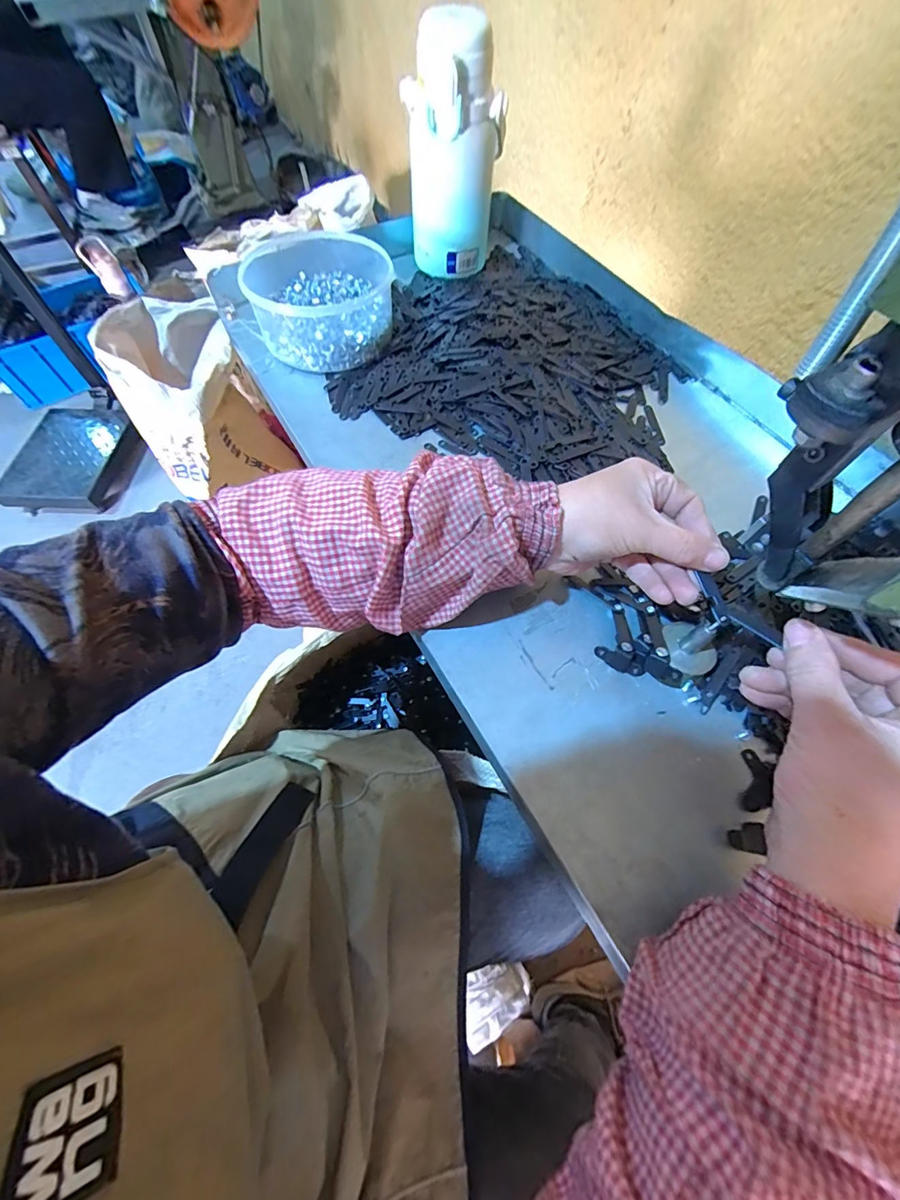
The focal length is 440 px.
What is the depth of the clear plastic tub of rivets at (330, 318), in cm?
47.6
